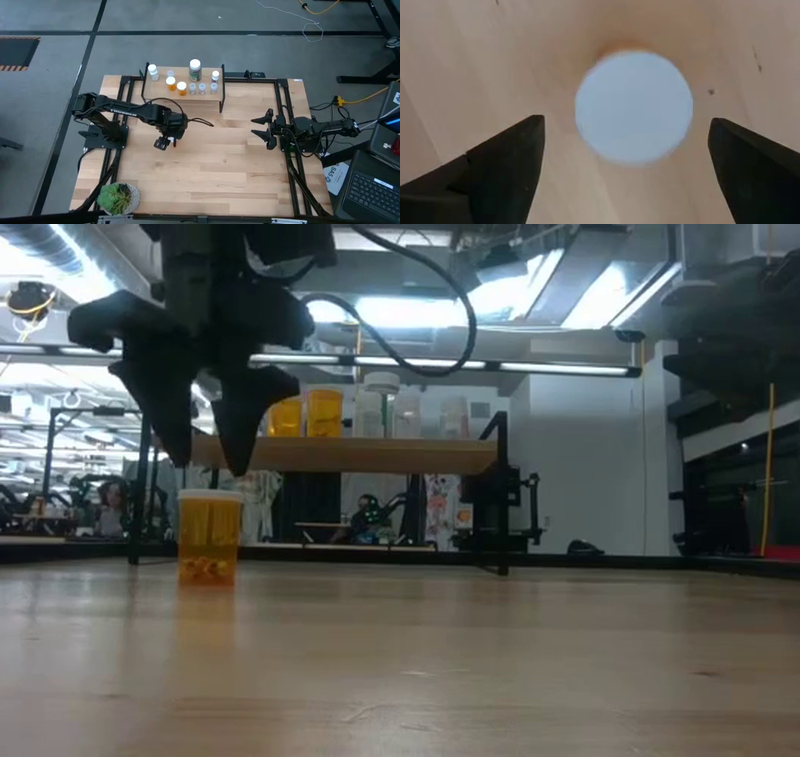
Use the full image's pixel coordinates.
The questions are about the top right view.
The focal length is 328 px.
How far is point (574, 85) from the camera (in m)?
0.186
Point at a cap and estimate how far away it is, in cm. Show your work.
Position in the image: (633, 105)
Edge pixels: (575, 107), (692, 107)
Apparent span = 692 − 575 = 117 px
Physical span ≈ 4.3 cm
Distance = focal length × physical span ÷ apparent span = 328 × 4.3 ÷ 117 = 12.1 cm
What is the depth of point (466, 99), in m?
0.192
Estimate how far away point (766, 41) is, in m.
0.175
